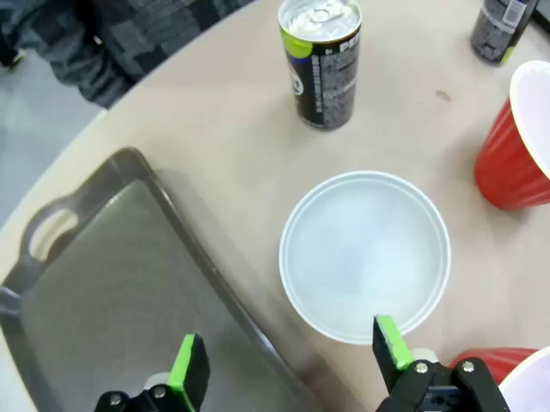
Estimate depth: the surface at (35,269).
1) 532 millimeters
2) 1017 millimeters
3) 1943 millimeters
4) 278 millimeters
4
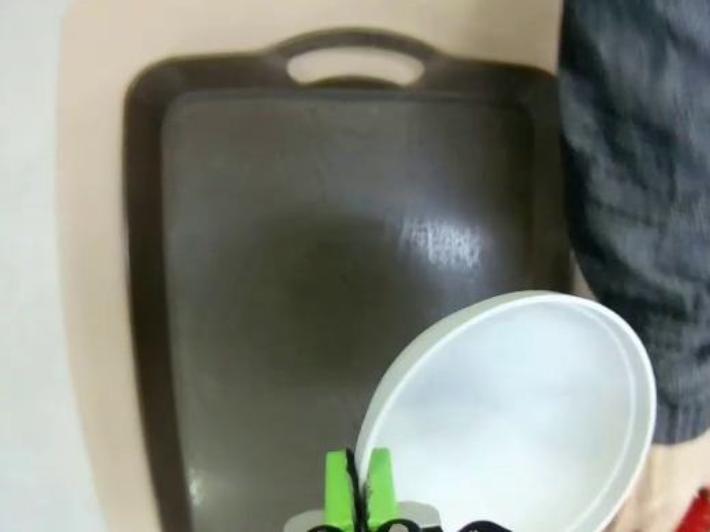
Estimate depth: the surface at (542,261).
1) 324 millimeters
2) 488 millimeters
1
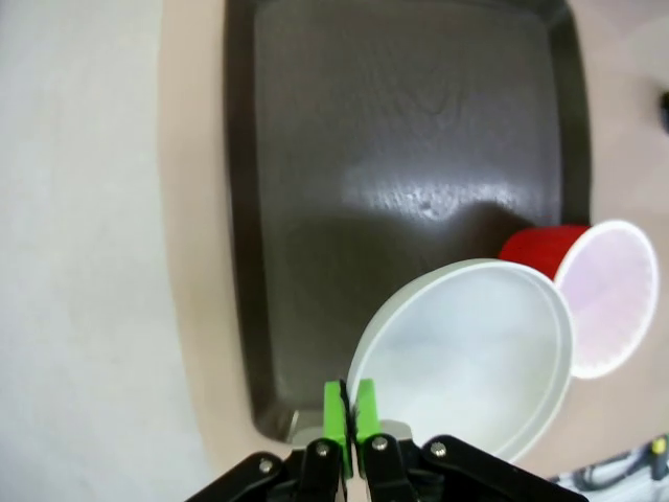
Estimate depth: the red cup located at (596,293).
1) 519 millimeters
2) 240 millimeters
2
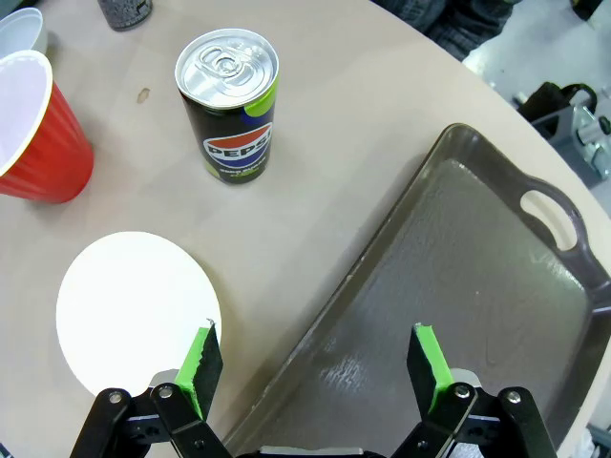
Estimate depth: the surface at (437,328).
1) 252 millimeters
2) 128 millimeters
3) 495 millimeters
1
